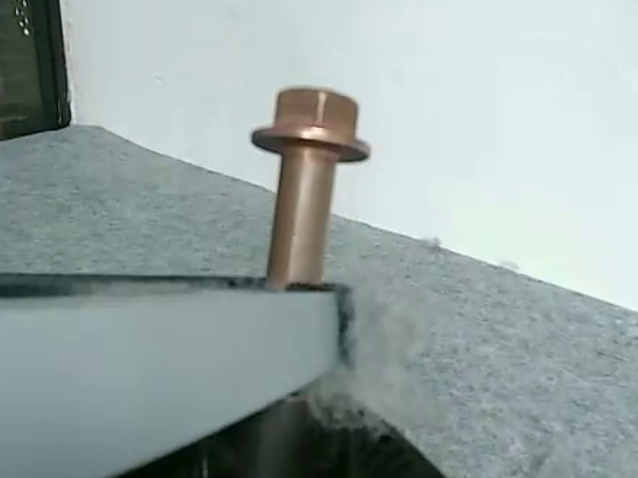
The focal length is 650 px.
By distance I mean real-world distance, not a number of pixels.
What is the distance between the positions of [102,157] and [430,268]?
1.171 ft

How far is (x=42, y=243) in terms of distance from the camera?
0.473m

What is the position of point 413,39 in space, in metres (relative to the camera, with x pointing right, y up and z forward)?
(0.067, 0.141, 0.479)

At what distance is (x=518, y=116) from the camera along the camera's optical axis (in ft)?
1.484

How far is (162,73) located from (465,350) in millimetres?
414

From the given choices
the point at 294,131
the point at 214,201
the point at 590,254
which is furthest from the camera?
the point at 214,201

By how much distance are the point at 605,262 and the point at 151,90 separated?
1.460ft

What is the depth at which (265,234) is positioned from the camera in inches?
20.21

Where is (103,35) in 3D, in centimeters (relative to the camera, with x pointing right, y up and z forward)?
(-21.5, 20.3, 66.9)

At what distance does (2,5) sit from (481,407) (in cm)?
63.0

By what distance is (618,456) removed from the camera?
1.027 feet

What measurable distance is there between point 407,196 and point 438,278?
8.2 cm

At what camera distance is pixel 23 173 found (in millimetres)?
599

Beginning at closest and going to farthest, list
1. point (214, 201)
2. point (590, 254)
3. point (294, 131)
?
point (294, 131)
point (590, 254)
point (214, 201)

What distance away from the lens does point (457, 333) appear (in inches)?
15.92

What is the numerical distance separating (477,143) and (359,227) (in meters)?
0.119

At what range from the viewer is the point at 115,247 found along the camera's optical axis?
47.7 cm

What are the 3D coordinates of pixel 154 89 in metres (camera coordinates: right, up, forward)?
(-0.161, 0.147, 0.653)

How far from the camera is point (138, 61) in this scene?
2.141ft

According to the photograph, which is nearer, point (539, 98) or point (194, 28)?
point (539, 98)

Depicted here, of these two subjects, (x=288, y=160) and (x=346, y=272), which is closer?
(x=288, y=160)

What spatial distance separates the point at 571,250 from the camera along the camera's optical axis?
0.459 m

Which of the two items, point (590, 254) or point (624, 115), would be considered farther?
point (590, 254)
